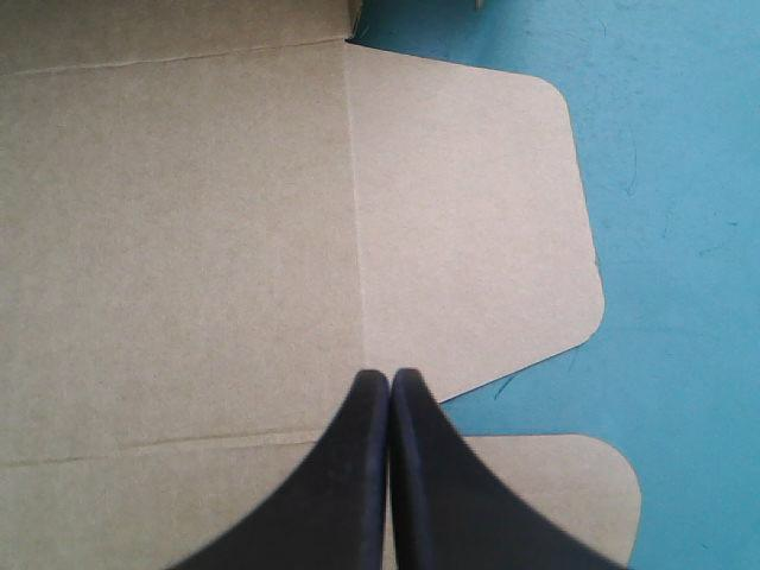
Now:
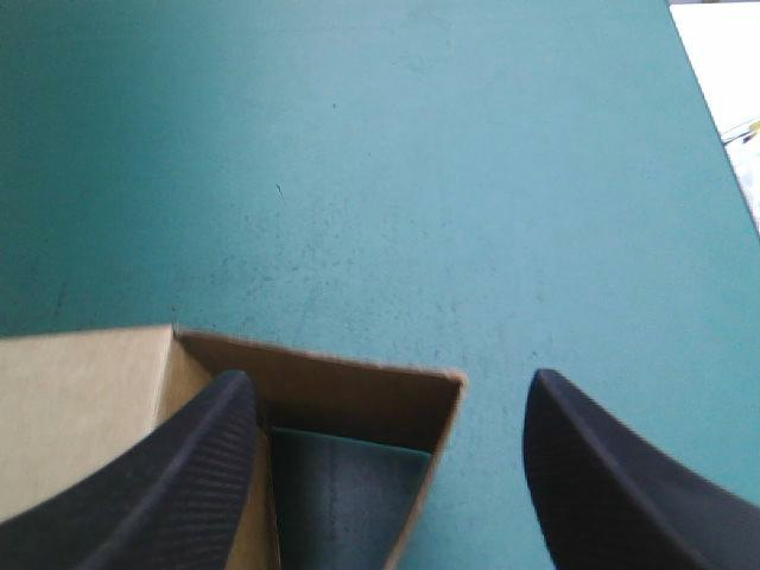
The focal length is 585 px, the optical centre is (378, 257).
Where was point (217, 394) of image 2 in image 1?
on the gripper
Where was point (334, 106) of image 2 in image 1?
out of view
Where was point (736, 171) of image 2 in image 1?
out of view
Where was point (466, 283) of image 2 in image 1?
out of view
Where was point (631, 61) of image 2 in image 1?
out of view
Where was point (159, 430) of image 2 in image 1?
on the gripper
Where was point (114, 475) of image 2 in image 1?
on the gripper
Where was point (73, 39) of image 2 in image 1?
out of view
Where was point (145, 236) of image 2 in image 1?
out of view
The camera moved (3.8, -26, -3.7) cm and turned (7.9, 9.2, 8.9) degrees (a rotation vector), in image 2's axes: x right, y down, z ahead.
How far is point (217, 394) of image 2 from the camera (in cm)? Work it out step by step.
In image 1: it moves with the camera, so can't triangulate
Estimated depth: about 10.4 cm
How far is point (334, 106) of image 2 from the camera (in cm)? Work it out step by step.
In image 1: out of view, so can't triangulate
Estimated depth: about 48.6 cm
